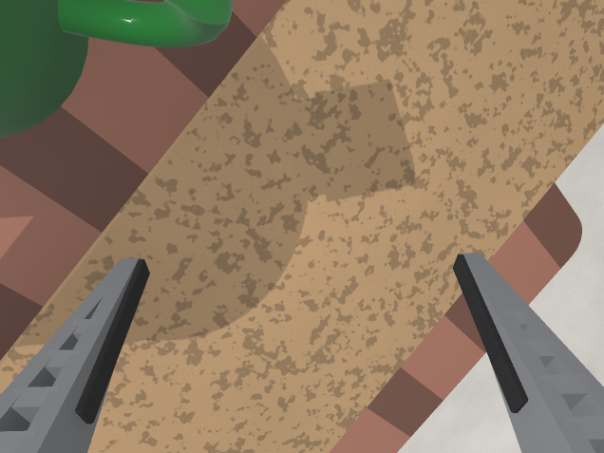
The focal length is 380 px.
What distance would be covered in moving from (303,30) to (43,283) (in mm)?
115

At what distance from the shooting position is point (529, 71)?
0.368ft

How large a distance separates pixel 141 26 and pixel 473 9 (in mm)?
86

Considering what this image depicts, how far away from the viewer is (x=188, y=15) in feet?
0.214

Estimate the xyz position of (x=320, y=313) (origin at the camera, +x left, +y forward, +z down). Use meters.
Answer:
(-0.006, 0.114, 0.026)

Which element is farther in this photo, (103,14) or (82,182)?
(82,182)

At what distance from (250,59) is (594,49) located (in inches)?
4.18

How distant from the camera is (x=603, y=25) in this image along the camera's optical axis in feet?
0.377

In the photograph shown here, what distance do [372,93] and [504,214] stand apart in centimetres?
6.1

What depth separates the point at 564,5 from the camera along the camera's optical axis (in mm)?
110

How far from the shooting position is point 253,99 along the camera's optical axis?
0.094 metres

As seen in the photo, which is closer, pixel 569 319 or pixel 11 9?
pixel 11 9

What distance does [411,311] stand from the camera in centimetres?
12.3

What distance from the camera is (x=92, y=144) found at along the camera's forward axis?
0.123m

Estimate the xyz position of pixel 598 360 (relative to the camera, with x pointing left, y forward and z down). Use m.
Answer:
(-0.175, 0.220, 0.079)

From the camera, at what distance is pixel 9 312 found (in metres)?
0.129

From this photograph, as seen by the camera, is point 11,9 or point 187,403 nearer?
point 11,9
